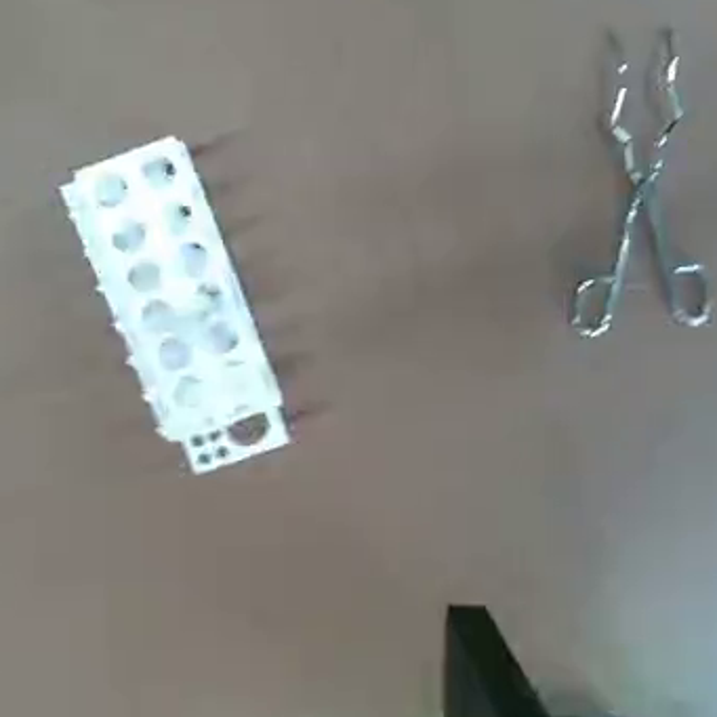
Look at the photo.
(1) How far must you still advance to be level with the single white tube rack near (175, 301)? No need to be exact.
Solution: Approximately 40 centimeters.
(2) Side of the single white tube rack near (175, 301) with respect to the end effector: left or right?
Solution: Left, no doubt.
